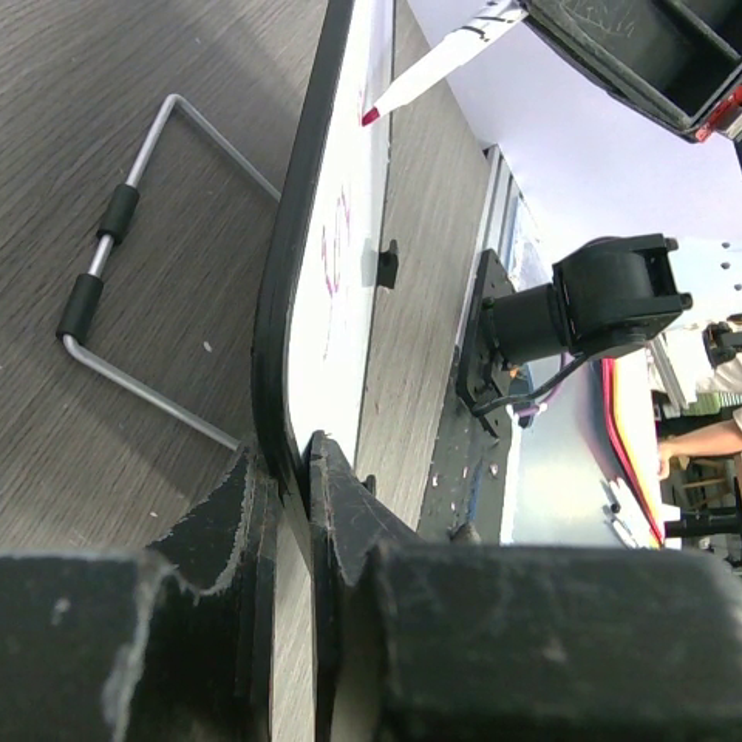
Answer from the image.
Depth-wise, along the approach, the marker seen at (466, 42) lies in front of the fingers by 0.11 meters.
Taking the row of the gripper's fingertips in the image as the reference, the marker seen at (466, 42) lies above it.
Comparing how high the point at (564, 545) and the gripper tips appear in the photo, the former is lower.
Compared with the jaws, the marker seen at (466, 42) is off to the right.
